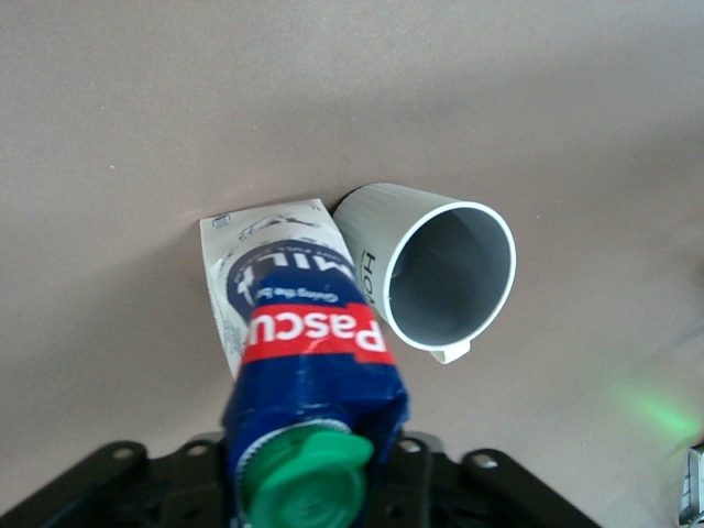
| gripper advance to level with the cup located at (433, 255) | 13 centimeters. |
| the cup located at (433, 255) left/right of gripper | Right. |
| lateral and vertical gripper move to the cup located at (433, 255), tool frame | 6 centimeters to the right / 6 centimeters up. |
